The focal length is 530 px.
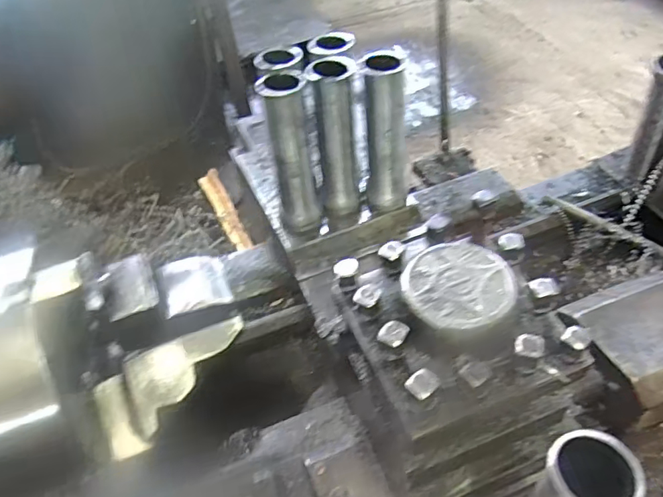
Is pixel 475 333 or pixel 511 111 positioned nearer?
pixel 475 333

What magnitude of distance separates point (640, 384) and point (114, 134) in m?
2.31

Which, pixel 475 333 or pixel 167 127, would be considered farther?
pixel 167 127

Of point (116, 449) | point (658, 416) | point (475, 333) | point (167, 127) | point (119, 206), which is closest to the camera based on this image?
point (475, 333)

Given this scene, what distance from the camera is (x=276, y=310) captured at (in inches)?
27.30

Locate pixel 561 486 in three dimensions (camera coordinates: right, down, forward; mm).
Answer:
(134, 139, 311)

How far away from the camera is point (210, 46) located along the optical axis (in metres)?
2.14

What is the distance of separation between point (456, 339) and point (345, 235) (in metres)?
0.32

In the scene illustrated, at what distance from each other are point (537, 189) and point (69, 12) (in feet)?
6.92

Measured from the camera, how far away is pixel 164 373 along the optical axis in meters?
0.46

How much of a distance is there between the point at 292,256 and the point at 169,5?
185.5 cm

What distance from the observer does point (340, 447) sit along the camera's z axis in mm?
534

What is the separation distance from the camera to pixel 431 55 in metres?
2.61

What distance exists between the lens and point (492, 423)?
43.6 centimetres

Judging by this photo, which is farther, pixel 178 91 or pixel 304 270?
pixel 178 91

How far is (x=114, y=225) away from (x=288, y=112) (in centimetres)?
133.6

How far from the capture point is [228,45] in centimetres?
212.2

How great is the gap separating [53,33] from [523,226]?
216.6cm

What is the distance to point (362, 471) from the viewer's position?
521mm

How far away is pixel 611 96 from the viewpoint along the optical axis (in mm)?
2283

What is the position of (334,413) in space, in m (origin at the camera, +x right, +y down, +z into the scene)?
(0.004, 0.184, 0.592)

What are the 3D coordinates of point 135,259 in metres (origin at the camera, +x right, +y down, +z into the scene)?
(-0.173, 0.010, 0.467)

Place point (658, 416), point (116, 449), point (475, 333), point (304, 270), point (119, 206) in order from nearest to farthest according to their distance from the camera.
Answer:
point (475, 333) → point (116, 449) → point (658, 416) → point (304, 270) → point (119, 206)
